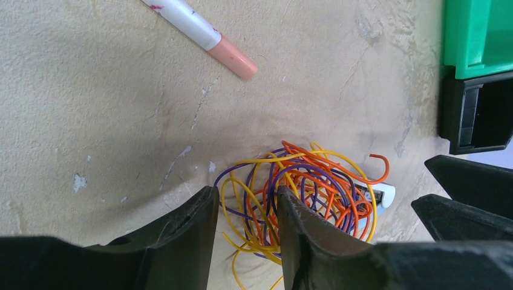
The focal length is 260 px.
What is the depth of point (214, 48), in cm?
14.2
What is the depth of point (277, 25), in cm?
17.4
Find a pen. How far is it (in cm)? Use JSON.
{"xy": [198, 28], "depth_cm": 13.3}
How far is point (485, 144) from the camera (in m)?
0.381
